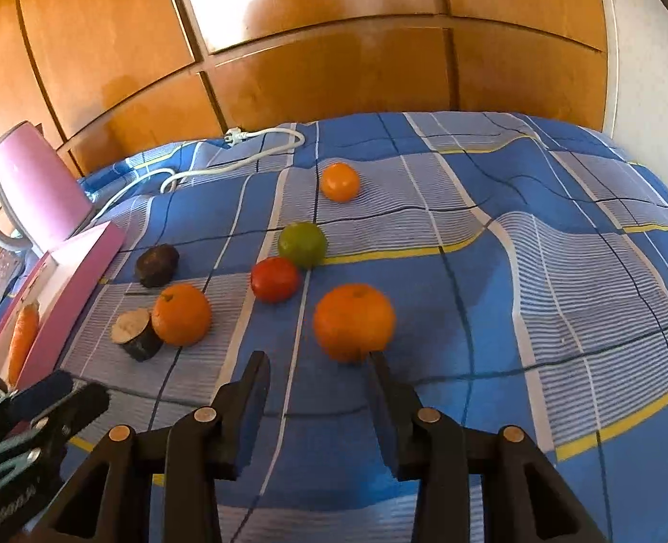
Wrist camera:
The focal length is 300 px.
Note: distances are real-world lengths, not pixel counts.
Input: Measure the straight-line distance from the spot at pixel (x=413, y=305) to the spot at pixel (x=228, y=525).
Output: approx. 14.7 cm
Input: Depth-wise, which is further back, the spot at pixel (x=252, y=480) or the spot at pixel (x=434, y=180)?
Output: the spot at pixel (x=434, y=180)
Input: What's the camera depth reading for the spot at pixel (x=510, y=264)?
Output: approx. 14.2 cm
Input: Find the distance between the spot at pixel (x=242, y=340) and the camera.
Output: approx. 16.4 cm
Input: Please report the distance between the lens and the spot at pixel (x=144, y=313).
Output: approx. 16.3 cm
